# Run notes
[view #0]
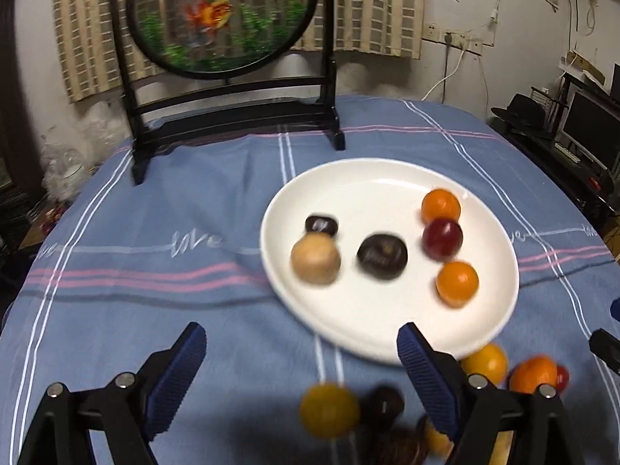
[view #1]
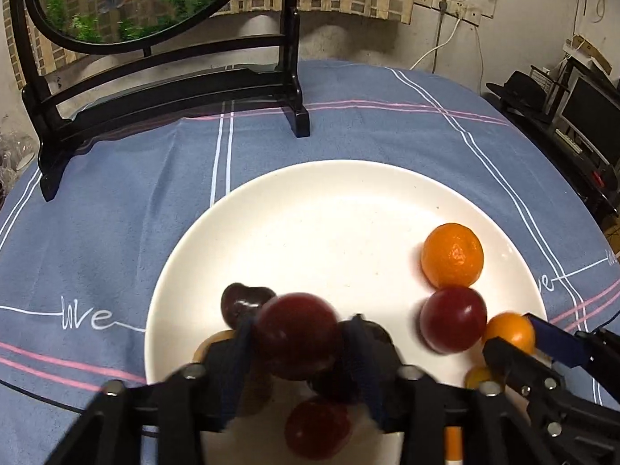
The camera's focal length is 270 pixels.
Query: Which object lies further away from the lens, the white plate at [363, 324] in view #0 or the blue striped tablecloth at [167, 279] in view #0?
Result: blue striped tablecloth
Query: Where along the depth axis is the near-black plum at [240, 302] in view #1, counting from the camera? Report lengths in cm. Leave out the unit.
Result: 14.1
